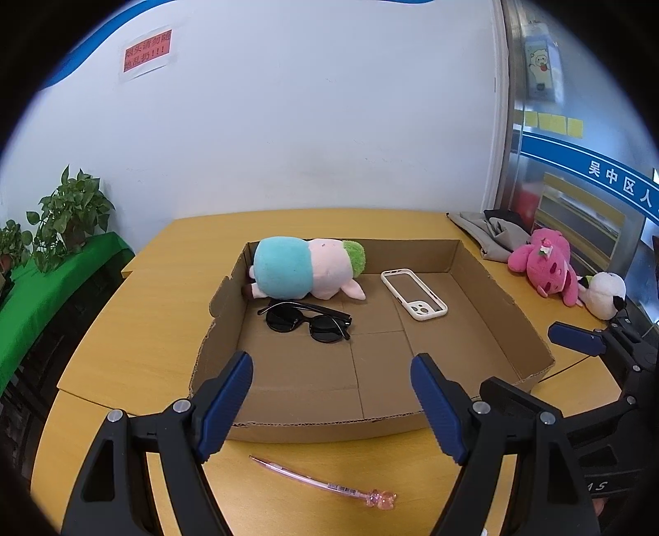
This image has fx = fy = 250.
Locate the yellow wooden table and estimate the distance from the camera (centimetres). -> (124, 322), 37.4 cm
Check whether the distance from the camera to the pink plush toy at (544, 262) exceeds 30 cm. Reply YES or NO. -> YES.
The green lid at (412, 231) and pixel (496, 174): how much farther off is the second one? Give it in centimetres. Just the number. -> Green lid not visible.
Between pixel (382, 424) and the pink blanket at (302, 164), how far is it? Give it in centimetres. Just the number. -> Can't see any pink blanket.
